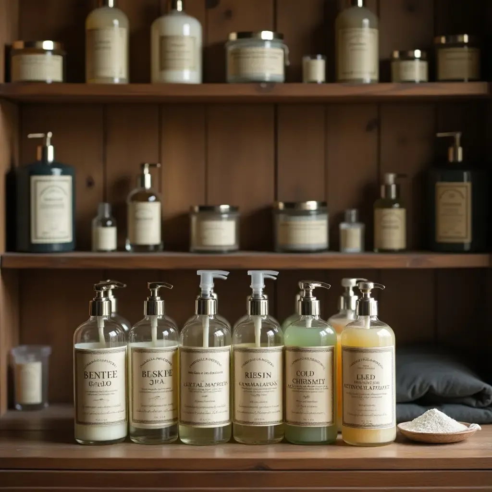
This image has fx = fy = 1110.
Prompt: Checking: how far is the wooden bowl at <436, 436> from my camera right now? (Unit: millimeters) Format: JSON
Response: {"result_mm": 1459}

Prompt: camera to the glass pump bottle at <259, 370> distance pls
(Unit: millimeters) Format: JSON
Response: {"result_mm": 1467}

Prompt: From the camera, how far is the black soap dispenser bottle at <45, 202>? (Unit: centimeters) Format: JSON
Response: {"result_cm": 158.5}

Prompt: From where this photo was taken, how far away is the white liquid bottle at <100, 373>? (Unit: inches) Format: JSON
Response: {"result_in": 57.5}

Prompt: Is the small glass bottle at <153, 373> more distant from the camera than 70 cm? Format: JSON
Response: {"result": true}

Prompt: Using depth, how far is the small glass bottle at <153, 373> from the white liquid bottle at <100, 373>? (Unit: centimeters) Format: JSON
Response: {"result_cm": 7.1}

